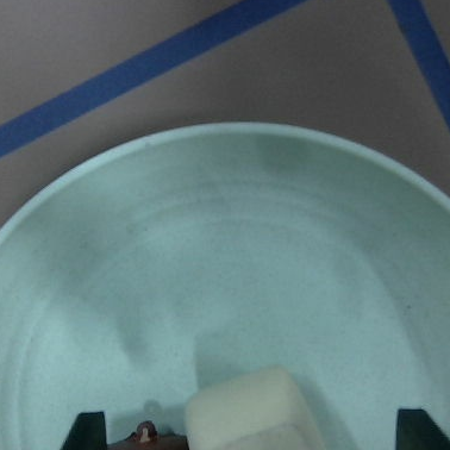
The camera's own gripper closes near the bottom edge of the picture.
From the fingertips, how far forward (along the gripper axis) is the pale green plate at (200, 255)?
~3.6 centimeters.

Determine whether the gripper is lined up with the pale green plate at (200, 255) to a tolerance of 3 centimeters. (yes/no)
No.

